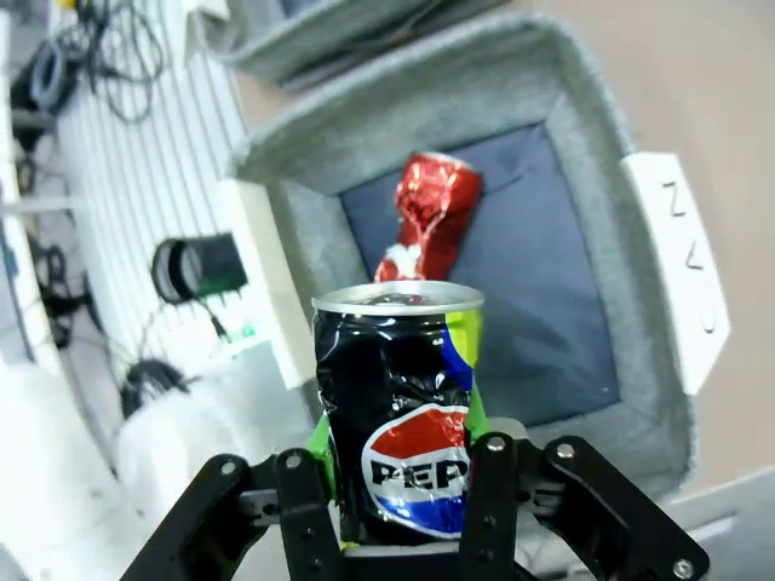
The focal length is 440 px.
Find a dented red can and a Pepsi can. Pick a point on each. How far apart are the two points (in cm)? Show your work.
Dented red can: at (440, 188), depth ≈ 26.1 cm
Pepsi can: at (396, 344), depth ≈ 11.4 cm
Offset across the image ≈ 8.4 cm
Depth offset = 26.1 − 11.4 = 14.7 cm
Distance = √(offset across the image² + depth offset²) = √(8.4² + 14.7²) = 16.9 cm
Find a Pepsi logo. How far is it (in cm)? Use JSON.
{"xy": [415, 462], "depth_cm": 11.2}
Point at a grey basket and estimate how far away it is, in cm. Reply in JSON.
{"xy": [493, 75], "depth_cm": 25.0}
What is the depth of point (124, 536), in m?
0.238
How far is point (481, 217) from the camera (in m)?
0.303
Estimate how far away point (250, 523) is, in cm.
10.5
